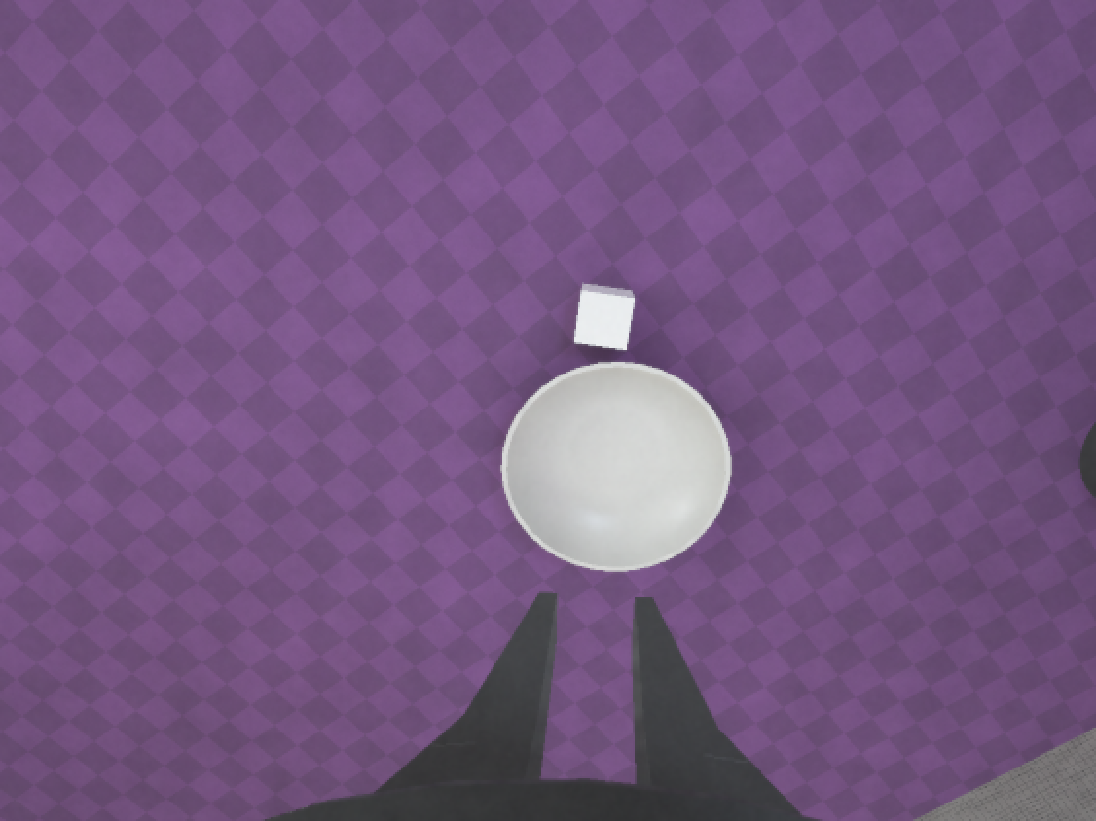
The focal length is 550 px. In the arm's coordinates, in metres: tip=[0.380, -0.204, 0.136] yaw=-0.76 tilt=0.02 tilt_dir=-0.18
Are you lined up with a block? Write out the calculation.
Block: at (604, 316)
Where the gripper would land: (599, 336)
Error right in the picture ≈ 0.002 m
Error up in the picture ≈ 0.012 m
Picture right, in the arm's axes = (cos(yaw), sin(yaw)) = (cos(-0.76), sin(-0.76)) = (0.725, -0.689)
Picture up, in the arm's axes = (-sin(yaw), cos(yaw)) = (0.689, 0.725)
Move = error right × picture right + error up × picture up = 0.002 × (0.725, -0.689) + 0.012 × (0.689, 0.725) = (0.010, 0.007) m
Goal = tip + move = (0.380, -0.204) + (0.010, 0.007) = (0.390, -0.197) m
Length of the move = √(0.010² + 0.007²) = 0.012 m
Lined up (within 0.02 m)? 0.012 < 0.02, so yes
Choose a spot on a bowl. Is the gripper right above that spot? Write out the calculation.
Bowl: at (616, 465)
Where the gripper would land: (599, 336)
Error right in the picture ≈ 0.015 m
Error up in the picture ≈ -0.094 m
Picture right, in the arm's axes = (cos(yaw), sin(yaw)) = (cos(-0.76), sin(-0.76)) = (0.725, -0.689)
Picture up, in the arm's axes = (-sin(yaw), cos(yaw)) = (0.689, 0.725)
Move = error right × picture right + error up × picture up = 0.015 × (0.725, -0.689) + (-0.094) × (0.689, 0.725) = (-0.054, -0.078) m
Goal = tip + move = (0.380, -0.204) + (-0.054, -0.078) = (0.326, -0.282) m
Length of the move = √((-0.054)² + (-0.078)²) = 0.095 m
Lined up (within 0.02 m)? 0.095 ≥ 0.02, so no
